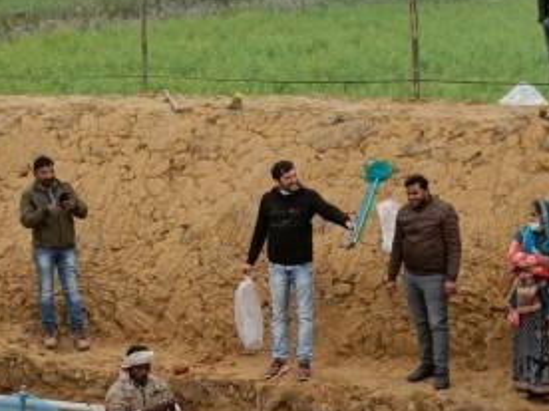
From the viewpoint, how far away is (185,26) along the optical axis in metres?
24.8

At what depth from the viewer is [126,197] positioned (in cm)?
1368

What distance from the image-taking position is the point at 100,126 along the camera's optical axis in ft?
46.8

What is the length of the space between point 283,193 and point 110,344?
2.63 meters

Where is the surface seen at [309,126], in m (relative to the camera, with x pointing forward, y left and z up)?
(13.53, -0.30, 0.68)

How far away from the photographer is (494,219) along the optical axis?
480 inches

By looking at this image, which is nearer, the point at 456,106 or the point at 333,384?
the point at 333,384

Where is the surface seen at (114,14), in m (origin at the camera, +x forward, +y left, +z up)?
(29.27, 2.96, 3.53)

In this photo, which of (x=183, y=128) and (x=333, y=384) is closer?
(x=333, y=384)

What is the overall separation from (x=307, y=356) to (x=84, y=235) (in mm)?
2903

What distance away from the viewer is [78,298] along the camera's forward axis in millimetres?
12665

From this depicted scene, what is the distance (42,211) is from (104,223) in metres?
1.53

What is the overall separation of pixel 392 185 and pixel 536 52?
740 centimetres

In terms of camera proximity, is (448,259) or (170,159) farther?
(170,159)

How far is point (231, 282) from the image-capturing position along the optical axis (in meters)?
12.8

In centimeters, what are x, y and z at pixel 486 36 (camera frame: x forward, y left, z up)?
(2187, -295, 235)

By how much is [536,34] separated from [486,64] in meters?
4.00

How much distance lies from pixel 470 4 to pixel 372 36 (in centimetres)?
805

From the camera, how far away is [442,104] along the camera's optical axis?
46.3 feet

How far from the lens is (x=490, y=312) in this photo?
11752 millimetres

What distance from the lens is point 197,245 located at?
1315cm
